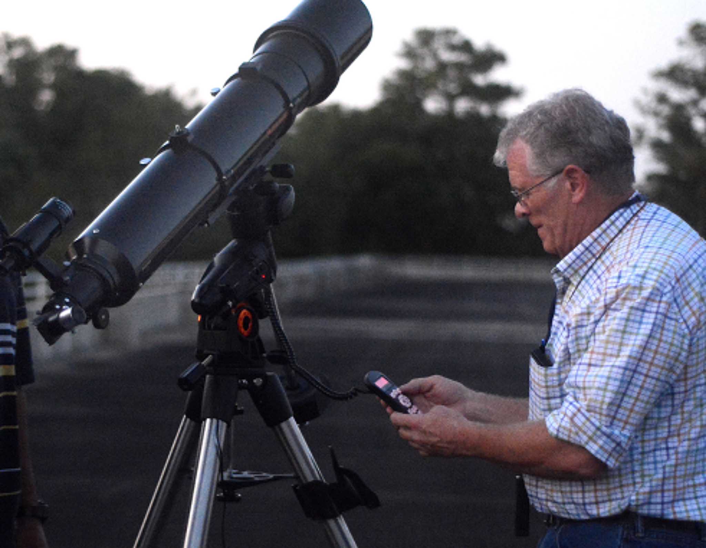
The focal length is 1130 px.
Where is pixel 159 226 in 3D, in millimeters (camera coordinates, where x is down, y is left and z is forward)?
(-144, 584, 3416)

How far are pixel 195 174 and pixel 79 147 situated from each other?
63.8 meters

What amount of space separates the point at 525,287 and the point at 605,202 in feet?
172

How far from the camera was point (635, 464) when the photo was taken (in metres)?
2.73

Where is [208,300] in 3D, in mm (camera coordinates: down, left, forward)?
(81, 448, 3527)

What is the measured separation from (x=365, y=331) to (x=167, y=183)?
726 inches

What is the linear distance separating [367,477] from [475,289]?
42.2 m

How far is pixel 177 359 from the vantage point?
52.7 ft

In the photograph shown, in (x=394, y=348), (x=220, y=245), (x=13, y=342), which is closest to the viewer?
(x=13, y=342)

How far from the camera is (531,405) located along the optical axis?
118 inches

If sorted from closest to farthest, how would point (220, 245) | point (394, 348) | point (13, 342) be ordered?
point (13, 342)
point (394, 348)
point (220, 245)

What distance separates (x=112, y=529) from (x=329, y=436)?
11.0 ft

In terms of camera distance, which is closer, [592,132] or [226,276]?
[592,132]

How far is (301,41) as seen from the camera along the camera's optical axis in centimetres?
412

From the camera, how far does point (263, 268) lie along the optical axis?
3732mm

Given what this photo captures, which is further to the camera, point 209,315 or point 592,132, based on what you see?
point 209,315

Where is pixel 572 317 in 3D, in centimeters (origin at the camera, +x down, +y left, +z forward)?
(11, -53, 275)

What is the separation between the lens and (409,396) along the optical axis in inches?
135

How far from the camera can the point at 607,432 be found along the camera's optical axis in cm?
261

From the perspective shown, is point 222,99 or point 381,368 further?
point 381,368

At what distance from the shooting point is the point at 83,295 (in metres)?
3.12

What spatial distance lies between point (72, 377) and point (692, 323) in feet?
39.4

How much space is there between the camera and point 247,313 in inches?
144
